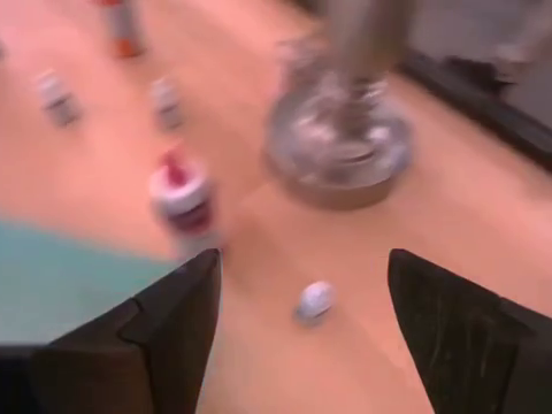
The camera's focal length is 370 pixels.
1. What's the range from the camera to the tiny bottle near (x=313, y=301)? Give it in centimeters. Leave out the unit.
23.4
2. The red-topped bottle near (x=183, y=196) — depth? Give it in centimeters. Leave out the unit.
20.6
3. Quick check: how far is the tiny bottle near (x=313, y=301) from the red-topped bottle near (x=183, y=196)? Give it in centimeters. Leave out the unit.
10.3
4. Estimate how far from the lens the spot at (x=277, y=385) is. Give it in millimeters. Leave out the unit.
243
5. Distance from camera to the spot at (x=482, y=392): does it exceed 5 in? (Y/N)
N
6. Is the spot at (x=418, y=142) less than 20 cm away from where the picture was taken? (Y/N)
N
